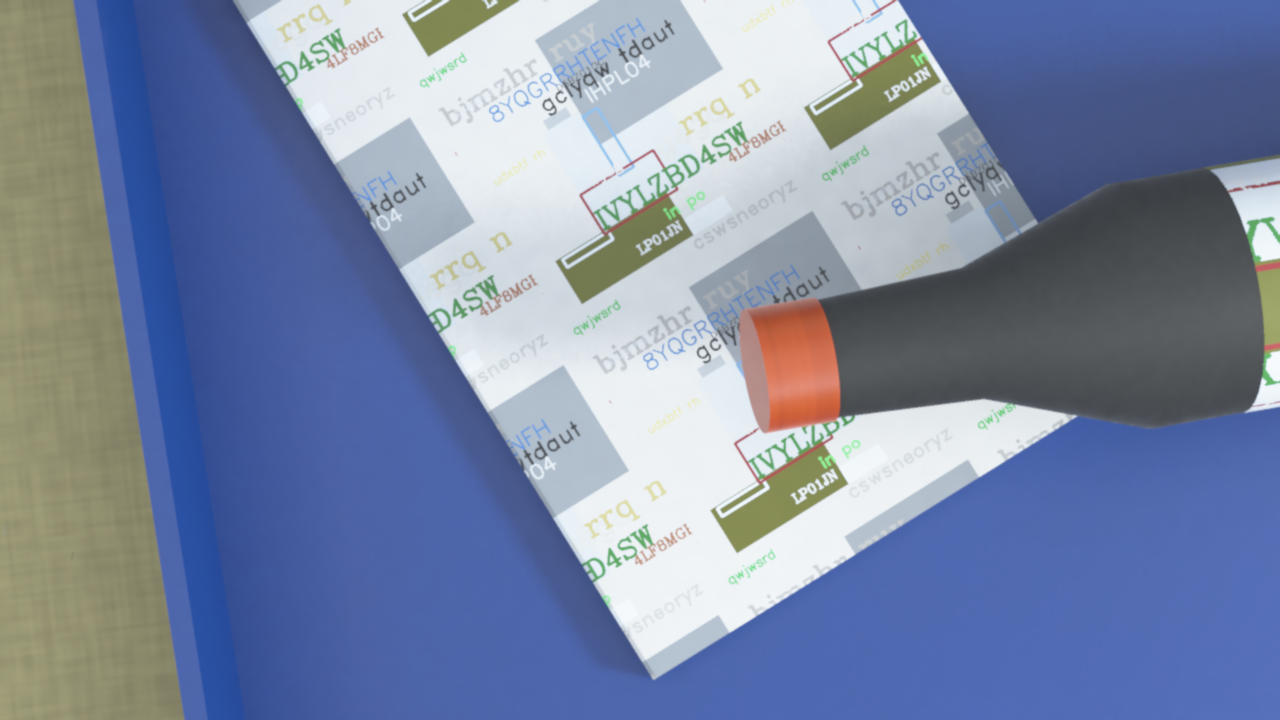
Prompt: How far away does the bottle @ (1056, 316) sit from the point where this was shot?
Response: 831 millimetres

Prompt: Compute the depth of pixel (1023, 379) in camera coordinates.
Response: 838 millimetres

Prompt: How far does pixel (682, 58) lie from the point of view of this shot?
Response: 896 millimetres

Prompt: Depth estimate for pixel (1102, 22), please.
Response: 909 millimetres

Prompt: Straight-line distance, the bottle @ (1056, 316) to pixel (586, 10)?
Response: 151 millimetres

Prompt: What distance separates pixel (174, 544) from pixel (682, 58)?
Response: 181 millimetres

